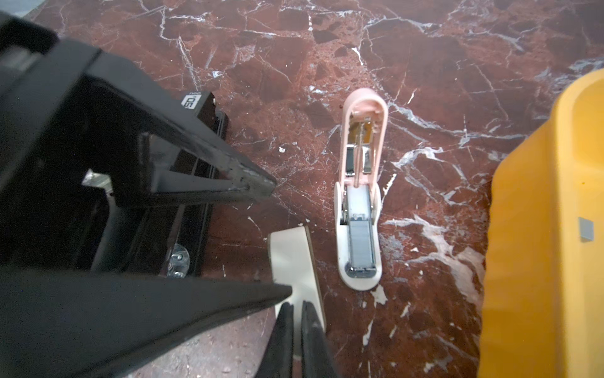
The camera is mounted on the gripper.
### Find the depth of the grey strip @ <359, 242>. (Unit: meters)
Estimated at 0.135 m.

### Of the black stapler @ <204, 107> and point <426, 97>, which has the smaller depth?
The closer one is the black stapler @ <204, 107>.

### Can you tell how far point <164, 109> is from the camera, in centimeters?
Roughly 7.8 cm.

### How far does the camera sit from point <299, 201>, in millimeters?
Looks like 167 mm.

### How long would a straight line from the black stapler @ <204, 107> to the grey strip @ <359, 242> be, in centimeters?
They're about 14.9 cm apart.

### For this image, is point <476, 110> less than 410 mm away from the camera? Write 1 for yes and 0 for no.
1

